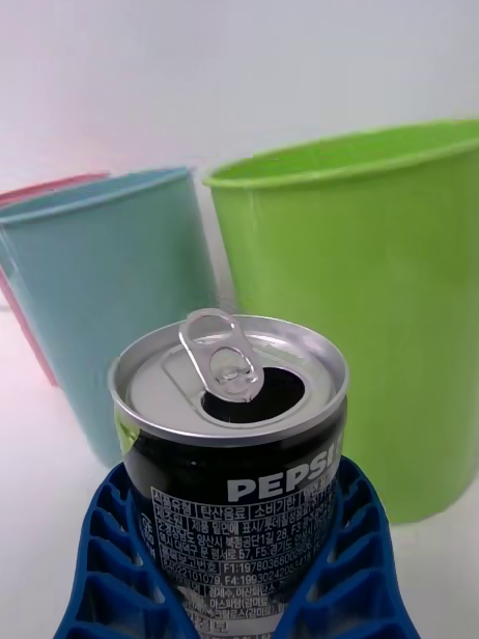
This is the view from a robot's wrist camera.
**Looking at this photo, what's the depth of pixel <327, 175>? A rough figure will do. Don't use digits.**
sixteen centimetres

**Work out how much farther pixel <5, 348> lies from the camera than pixel <81, 238> does. A rough figure will do. Don't use digits.**
thirty-eight centimetres

**Ranking pixel <58, 283> and pixel <363, 327> by distance from the camera, which comes out farther?**
pixel <58, 283>

